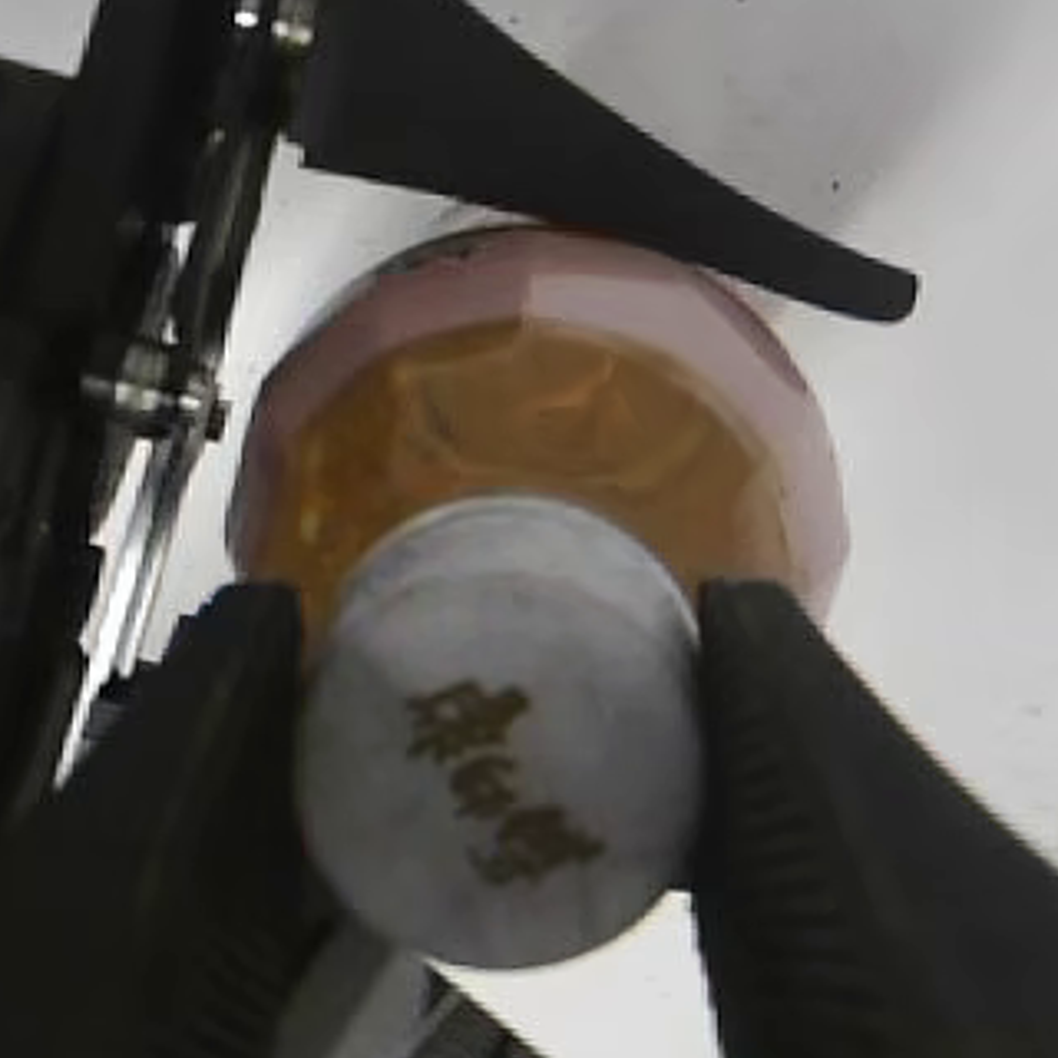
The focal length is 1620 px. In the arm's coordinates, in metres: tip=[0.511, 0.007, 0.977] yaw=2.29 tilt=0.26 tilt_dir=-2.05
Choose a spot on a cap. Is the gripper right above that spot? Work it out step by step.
Cap: pixel (497, 735)
Going straight down, the gripper lands at: (504, 712)
Offset right in the image ≈ 0.001 m
Offset up in the image ≈ 0.004 m
Image right, in the arm's axes = (cos(yaw), sin(yaw)) = (cos(2.29), sin(2.29)) = (-0.659, 0.752)
Image up, in the arm's axes = (-sin(yaw), cos(yaw)) = (-0.752, -0.659)
Move = offset right · image right + offset up · image up = 0.001 · (-0.659, 0.752) + 0.004 · (-0.752, -0.659) = (-0.004, -0.002) m
New position = tip + move = (0.511, 0.007) + (-0.004, -0.002) = (0.507, 0.005) m
Length of the move = √((-0.004)² + (-0.002)²) = 0.004 m
Lined up (within 0.02 m)? 0.004 < 0.02, so yes
